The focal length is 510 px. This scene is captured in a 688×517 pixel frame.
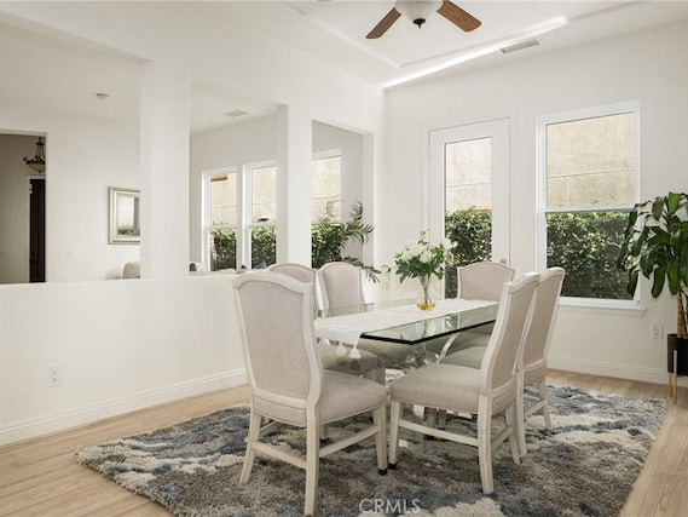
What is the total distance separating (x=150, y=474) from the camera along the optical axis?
2465 millimetres

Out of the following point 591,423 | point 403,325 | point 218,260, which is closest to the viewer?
point 403,325

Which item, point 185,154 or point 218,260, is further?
point 218,260

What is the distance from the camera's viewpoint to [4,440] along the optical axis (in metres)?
2.91

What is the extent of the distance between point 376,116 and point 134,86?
268cm

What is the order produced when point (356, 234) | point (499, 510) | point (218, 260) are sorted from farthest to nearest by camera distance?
point (218, 260)
point (356, 234)
point (499, 510)

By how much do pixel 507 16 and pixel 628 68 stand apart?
1.24 m

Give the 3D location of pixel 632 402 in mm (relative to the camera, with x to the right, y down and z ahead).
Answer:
(2084, 1037, 3649)

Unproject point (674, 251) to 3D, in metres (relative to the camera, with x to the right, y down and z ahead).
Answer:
(2.45, -0.05, 3.75)

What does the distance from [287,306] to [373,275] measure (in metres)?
3.64

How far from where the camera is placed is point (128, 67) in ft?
16.0

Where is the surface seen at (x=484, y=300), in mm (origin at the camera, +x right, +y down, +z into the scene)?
(1061, 320, 3837)

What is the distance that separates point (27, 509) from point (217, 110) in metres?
5.39

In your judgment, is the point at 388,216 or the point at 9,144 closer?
the point at 388,216

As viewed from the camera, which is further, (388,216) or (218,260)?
(218,260)

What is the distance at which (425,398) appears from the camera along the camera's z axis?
242 cm

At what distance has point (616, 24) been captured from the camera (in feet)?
13.9

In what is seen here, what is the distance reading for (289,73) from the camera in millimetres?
4664

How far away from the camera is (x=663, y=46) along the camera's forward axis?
426 centimetres

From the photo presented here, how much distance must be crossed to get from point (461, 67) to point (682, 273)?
2871 millimetres

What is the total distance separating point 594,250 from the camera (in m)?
4.66

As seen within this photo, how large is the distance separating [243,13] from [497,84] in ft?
8.59

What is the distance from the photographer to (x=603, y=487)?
234cm
